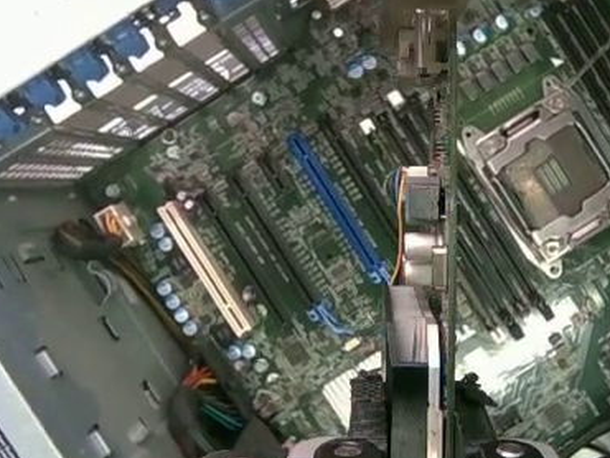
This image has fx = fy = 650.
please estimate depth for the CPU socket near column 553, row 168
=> Roughly 361 millimetres.
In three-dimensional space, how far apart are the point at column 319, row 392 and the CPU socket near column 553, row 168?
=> Roughly 189 millimetres.
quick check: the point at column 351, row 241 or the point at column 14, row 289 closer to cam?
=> The point at column 14, row 289.
